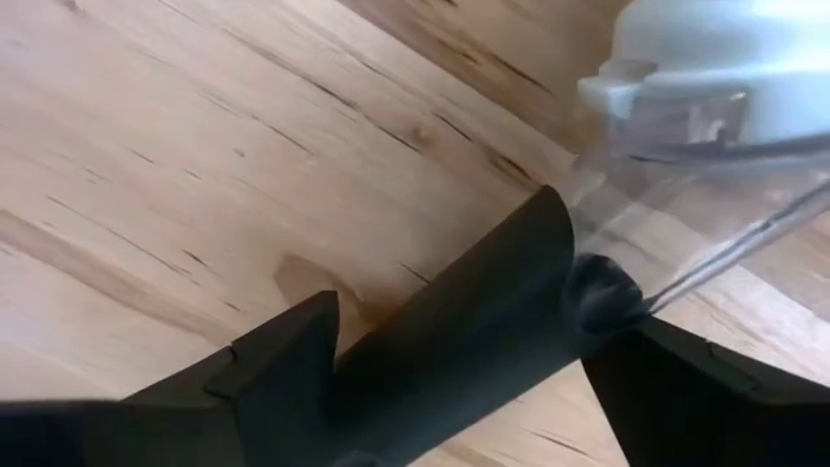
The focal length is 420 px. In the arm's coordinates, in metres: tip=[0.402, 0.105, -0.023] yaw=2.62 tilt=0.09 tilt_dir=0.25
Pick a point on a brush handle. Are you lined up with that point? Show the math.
Brush handle: at (454, 311)
Where the gripper would land: (463, 307)
Gap right in the image ~ -0.003 m
Gap up in the image ~ 0.010 m
Image right, in the arm's axes = (cos(yaw), sin(yaw)) = (cos(2.62), sin(2.62)) = (-0.867, 0.498)
Image up, in the arm's axes = (-sin(yaw), cos(yaw)) = (-0.498, -0.867)
Move = gap right * image right + gap up * image up = -0.003 * (-0.867, 0.498) + 0.010 * (-0.498, -0.867) = (-0.002, -0.010) m
Goal = tip + move = (0.402, 0.105) + (-0.002, -0.010) = (0.400, 0.095) m
Length of the move = sqrt((-0.002)**2 + (-0.010)**2) = 0.010 m
Lined up (within 0.02 m)? 0.010 < 0.02, so yes
